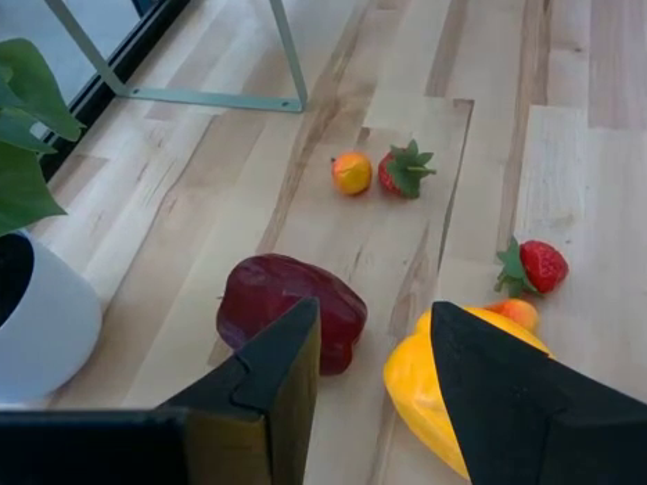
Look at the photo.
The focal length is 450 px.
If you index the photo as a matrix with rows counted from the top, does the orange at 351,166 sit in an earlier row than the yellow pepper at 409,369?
yes
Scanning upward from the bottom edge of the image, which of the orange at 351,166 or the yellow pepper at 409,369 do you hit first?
the yellow pepper
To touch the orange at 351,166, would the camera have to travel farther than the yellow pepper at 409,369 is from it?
yes
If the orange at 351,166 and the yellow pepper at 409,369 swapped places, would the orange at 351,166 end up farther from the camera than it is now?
no
